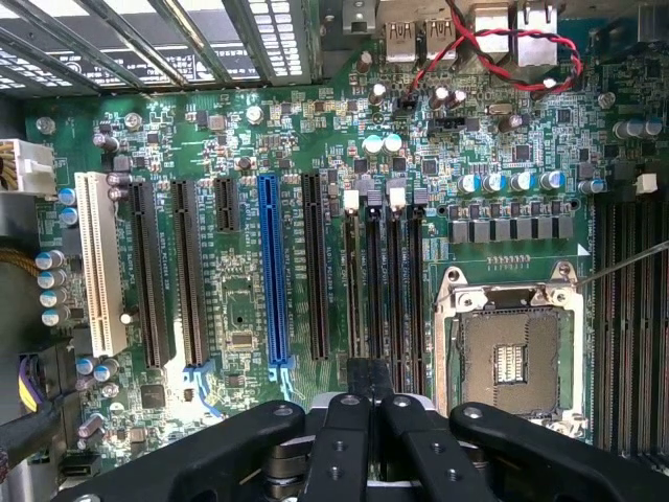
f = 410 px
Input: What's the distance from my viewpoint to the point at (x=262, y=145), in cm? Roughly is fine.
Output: 20cm
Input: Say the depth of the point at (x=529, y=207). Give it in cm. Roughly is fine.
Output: 20cm
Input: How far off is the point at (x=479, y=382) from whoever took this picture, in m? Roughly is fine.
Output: 0.21m
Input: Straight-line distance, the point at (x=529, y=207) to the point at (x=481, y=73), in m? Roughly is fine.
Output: 0.07m
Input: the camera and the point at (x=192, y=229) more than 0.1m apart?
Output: Yes
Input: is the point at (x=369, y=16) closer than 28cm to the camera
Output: Yes
